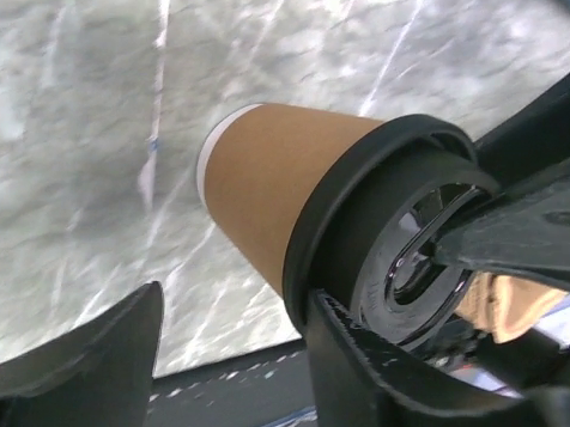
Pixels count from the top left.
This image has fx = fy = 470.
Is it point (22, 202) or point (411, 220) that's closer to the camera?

point (411, 220)

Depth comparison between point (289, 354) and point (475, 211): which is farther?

point (289, 354)

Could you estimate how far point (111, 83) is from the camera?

roughly 176 millimetres

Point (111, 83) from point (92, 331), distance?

roughly 111 millimetres

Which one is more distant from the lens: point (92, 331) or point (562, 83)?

point (562, 83)

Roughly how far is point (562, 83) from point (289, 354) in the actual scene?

roughly 216 millimetres

